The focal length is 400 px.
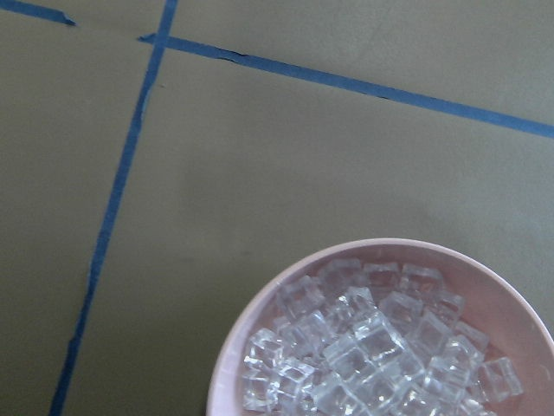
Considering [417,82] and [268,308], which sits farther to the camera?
[417,82]

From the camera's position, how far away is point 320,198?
327 millimetres

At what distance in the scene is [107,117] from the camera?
33.4cm

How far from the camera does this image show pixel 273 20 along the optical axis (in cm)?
33.6

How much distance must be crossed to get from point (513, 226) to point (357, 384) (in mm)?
184

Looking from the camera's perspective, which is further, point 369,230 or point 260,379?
point 369,230

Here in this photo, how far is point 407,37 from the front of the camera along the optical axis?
33.3cm

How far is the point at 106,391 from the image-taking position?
32.3 centimetres

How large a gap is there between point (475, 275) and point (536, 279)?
0.128 meters

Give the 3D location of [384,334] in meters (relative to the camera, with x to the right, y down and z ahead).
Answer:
(0.069, 0.084, 0.261)

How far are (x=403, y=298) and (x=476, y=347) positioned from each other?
0.056 m

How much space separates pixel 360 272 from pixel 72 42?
0.302 metres

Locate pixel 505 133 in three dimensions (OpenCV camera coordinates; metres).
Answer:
(0.187, -0.060, 0.328)

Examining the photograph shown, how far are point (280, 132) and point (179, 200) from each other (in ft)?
0.331

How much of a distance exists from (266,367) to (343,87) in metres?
0.224

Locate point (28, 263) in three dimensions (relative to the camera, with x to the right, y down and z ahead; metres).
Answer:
(-0.206, 0.047, 0.330)

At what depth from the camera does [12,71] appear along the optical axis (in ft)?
1.107

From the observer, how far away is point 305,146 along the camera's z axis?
0.330 metres

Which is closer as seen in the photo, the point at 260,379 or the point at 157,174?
the point at 260,379

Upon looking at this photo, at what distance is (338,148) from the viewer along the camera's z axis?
0.329 metres

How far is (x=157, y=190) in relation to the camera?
1.085 feet
